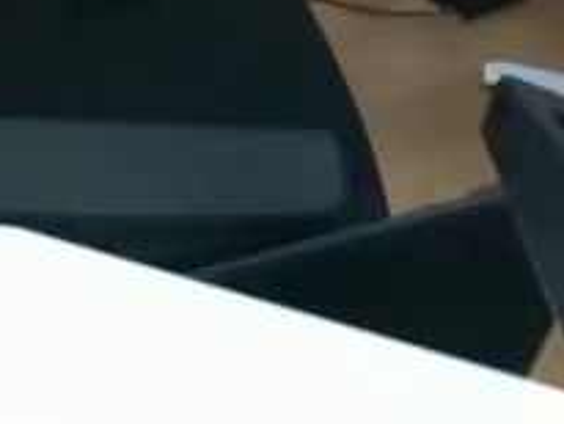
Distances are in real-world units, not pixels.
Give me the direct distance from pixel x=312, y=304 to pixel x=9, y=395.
19.3 cm.
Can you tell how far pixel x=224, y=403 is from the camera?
29.8 cm.
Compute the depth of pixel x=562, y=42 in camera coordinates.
178.7 cm.
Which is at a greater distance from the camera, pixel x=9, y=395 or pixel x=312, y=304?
Pixel x=312, y=304.
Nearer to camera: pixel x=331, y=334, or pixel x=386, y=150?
Pixel x=331, y=334.
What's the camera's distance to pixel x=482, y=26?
178.3 cm.
